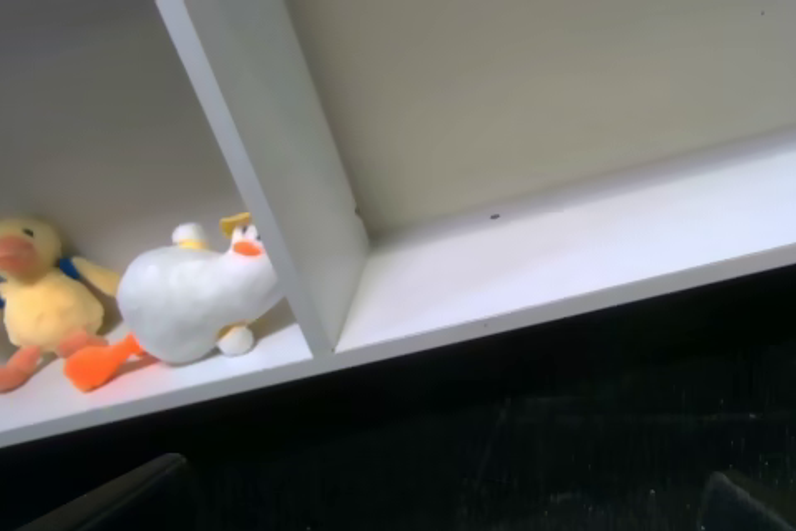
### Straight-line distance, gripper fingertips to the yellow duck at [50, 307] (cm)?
Approximately 44.1 centimetres.

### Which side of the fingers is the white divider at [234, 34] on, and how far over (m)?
From here, 0.124 metres to the left.

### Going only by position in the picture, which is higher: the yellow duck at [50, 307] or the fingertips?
The yellow duck at [50, 307] is higher in the picture.

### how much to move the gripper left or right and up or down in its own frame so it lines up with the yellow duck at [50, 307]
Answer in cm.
Move the gripper 31.5 centimetres to the left and 12.4 centimetres down.

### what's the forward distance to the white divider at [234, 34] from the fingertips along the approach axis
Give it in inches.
The white divider at [234, 34] is 9.9 inches ahead.

